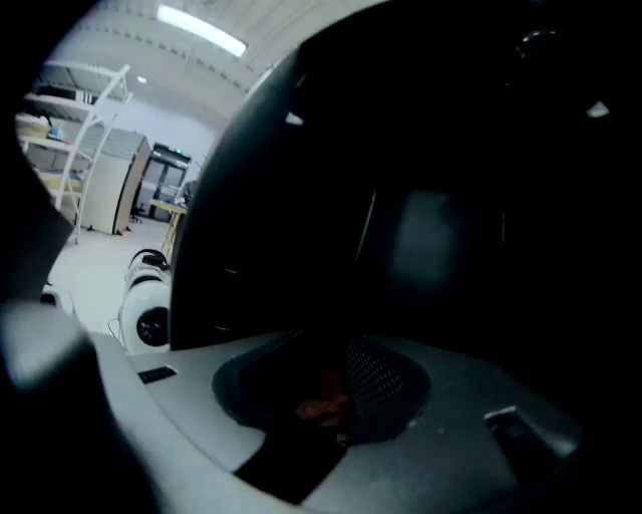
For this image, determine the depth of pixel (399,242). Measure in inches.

11 in.

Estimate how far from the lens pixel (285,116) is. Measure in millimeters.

149 mm.

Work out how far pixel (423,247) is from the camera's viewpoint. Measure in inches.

10 in.

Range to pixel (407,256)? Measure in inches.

11 in.

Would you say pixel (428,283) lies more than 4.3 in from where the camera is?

Yes.

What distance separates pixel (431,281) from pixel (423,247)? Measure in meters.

0.06 m.

